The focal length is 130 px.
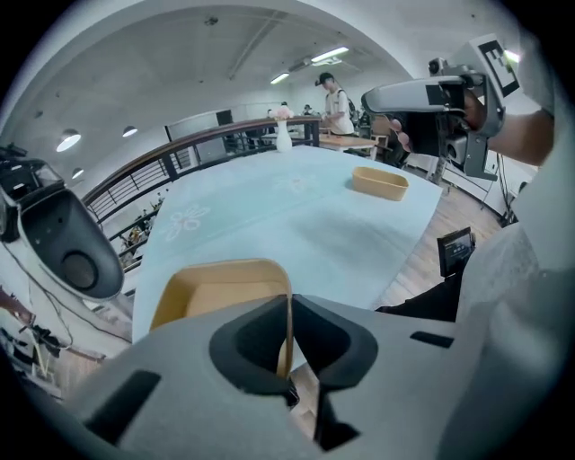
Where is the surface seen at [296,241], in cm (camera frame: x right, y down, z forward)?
(1.6, 2.2, 23.9)

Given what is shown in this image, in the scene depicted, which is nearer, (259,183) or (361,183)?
(361,183)

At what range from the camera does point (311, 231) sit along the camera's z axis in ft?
0.835

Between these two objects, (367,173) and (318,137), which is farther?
(318,137)

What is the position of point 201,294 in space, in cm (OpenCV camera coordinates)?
(-11.2, 8.6, 15.2)

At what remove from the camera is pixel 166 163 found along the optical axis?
0.688m

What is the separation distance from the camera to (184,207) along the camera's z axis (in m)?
0.387

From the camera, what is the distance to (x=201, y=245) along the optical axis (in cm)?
25.0

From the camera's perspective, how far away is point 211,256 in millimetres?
228

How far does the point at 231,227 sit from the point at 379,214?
332 millimetres

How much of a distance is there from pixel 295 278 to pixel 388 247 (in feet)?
0.561

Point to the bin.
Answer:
(68, 247)

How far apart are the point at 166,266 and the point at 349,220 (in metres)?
0.385

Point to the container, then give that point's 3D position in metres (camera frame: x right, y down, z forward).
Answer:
[219, 292], at (-0.084, 0.079, 0.151)

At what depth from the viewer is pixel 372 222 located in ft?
0.837

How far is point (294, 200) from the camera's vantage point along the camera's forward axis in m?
0.340

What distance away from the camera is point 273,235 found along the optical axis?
255 millimetres

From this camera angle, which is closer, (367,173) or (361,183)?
(361,183)

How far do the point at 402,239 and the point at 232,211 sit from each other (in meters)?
0.382
